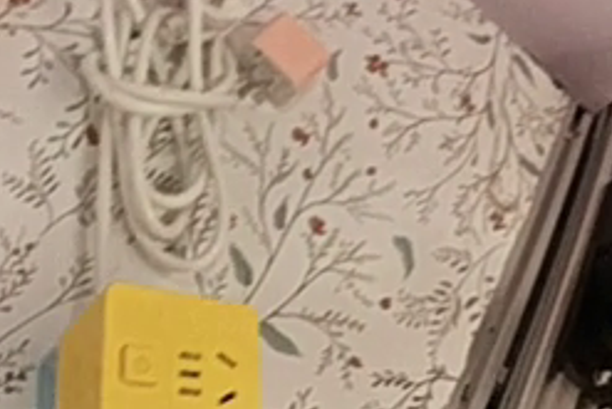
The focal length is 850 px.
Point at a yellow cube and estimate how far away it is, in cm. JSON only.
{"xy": [157, 400], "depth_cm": 27.6}
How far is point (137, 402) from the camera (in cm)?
27.2
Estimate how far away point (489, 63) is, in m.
0.618
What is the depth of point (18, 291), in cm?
36.0
